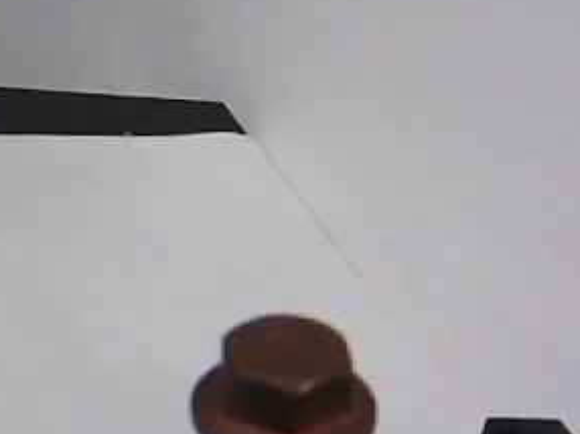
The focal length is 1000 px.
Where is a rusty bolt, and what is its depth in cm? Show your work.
Position in the image: (286, 400)
Opposite edges: (195, 391), (370, 391)
Span in the image = 370 − 195 = 175 px
Physical span ≈ 1.9 cm
Depth = focal length × physical span / span in the image = 1000 × 1.9 / 175 = 10.9 cm
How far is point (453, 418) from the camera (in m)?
0.77
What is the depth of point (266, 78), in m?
0.85
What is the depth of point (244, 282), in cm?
70.5
